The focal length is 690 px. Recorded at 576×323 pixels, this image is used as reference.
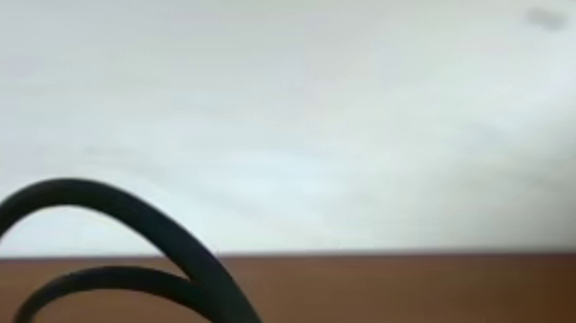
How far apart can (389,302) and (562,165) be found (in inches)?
9.60

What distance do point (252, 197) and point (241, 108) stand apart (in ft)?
0.386

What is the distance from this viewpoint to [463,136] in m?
0.668

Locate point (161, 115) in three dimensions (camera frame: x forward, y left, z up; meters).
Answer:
(0.555, 0.101, 0.037)

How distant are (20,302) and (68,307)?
0.042 m

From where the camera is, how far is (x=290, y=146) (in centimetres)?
61.9

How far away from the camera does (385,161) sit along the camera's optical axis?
0.667 metres

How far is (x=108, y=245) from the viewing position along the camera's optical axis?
66.0 cm

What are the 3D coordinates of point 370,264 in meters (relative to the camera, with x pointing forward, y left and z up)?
(0.776, -0.094, -0.118)

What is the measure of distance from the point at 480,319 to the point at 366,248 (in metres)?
0.154

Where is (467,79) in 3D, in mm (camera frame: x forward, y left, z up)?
(610, -160, 73)

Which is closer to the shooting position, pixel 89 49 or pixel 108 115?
pixel 89 49

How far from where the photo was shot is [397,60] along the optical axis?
1.879 feet

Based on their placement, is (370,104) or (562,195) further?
(562,195)

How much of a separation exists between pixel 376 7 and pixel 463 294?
0.400 meters

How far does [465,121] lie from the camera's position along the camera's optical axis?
25.68 inches

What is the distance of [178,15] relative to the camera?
0.492 metres

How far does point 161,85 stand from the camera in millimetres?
533

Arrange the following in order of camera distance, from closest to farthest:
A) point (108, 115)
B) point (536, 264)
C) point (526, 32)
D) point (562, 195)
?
point (108, 115)
point (526, 32)
point (562, 195)
point (536, 264)

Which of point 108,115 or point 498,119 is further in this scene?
point 498,119

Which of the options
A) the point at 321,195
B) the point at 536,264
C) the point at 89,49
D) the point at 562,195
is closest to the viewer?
the point at 89,49

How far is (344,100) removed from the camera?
592 mm

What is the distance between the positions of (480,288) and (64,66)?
54.0 centimetres
